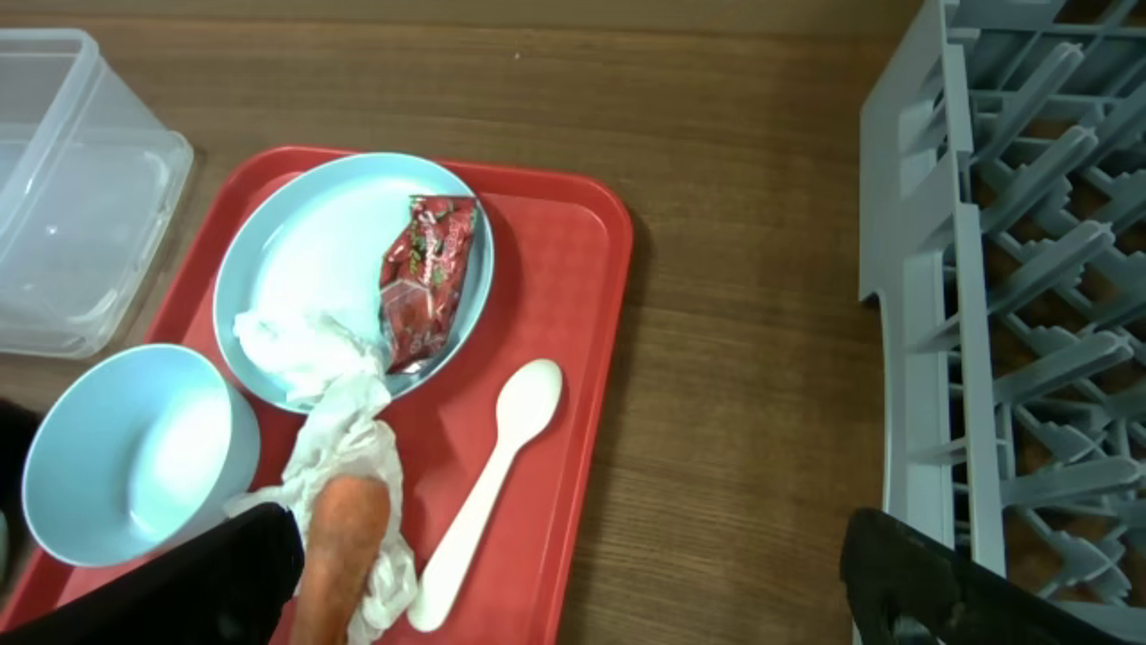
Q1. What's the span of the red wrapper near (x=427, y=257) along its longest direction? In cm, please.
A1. 11.4 cm

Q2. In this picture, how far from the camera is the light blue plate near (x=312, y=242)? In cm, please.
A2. 40.0 cm

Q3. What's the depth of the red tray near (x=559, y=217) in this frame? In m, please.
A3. 0.385 m

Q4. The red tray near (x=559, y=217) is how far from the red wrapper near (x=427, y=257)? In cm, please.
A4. 9.0 cm

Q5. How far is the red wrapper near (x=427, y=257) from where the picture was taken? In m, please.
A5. 0.364 m

